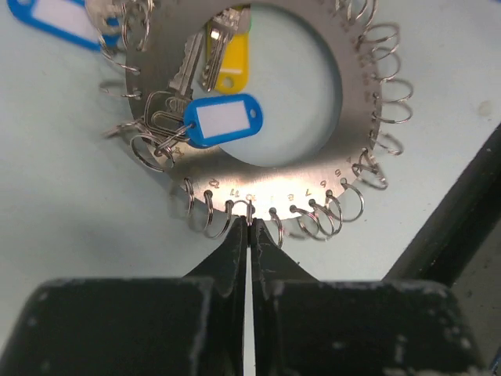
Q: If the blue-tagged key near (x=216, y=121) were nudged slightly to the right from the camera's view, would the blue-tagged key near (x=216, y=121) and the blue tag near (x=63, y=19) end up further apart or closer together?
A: further apart
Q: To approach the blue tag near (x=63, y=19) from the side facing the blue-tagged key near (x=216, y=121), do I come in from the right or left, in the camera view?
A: right
